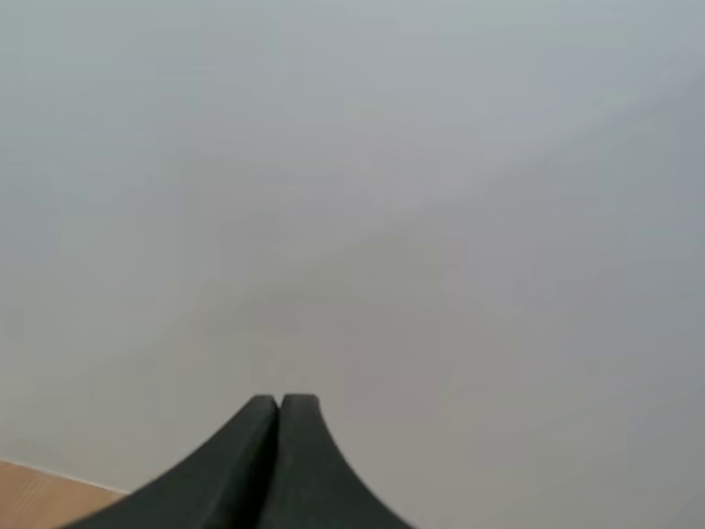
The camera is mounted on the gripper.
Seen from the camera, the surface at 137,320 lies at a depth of 16.3 in.
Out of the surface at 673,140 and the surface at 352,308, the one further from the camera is the surface at 352,308.
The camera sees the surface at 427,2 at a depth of 12.0 in.
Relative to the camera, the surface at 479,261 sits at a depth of 13.9 in.
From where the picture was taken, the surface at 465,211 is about 13.5 in away.
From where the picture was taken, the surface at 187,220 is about 14.9 in away.
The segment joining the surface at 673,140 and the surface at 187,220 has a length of 11.6 in.
